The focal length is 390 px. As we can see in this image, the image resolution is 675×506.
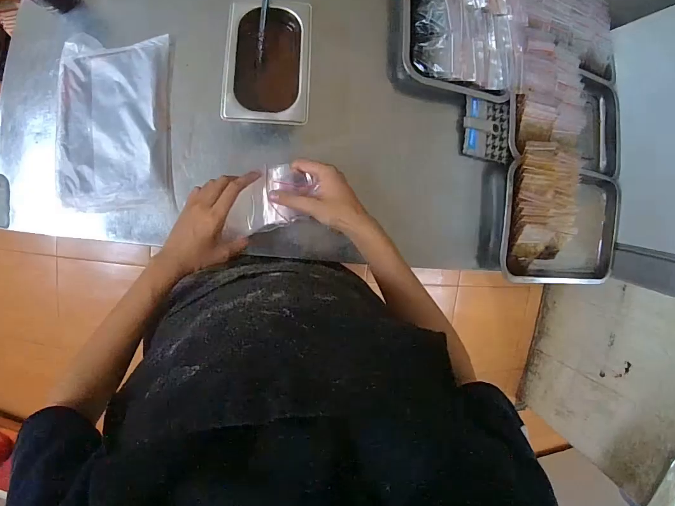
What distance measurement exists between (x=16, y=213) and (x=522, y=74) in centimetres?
89.3

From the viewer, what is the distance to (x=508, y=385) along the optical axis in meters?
1.738

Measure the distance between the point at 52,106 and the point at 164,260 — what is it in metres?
0.340

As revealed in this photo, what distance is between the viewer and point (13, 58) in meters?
0.437

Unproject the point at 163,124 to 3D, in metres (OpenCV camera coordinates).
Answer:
(-0.254, -0.192, 0.520)

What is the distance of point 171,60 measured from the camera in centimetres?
50.9

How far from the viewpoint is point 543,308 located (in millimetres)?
1609

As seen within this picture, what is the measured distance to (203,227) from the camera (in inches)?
17.93

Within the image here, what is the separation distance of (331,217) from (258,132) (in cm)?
18.5

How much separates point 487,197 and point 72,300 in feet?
4.733

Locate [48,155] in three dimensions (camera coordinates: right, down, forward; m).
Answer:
(-0.451, -0.152, 0.482)

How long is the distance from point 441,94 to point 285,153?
0.294 m

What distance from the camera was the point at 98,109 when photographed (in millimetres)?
483

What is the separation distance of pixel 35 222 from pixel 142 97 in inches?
10.97

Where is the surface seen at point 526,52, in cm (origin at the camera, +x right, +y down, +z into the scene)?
(34.4, -32.6, 55.4)

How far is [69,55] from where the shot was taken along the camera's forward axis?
0.457m

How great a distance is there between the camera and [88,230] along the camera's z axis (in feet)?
1.717

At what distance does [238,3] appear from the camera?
440 millimetres
